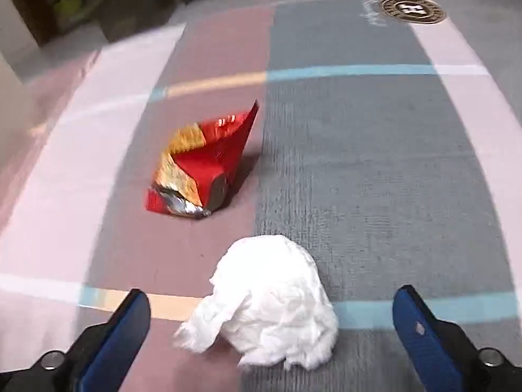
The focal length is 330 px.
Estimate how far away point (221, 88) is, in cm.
28.8
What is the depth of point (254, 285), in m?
0.145
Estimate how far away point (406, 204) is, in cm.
19.0
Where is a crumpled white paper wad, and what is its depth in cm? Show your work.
Location: (271, 306)
Opposite edges: (211, 285), (339, 327)
Size in the image = sqrt((339 - 211)**2 + (327 - 285)**2) = 135 px
True size ~ 6.3 cm
Depth = focal length * true size / size in the image = 330 * 6.3 / 135 = 15.4 cm
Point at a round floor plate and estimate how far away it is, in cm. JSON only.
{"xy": [412, 10], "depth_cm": 32.0}
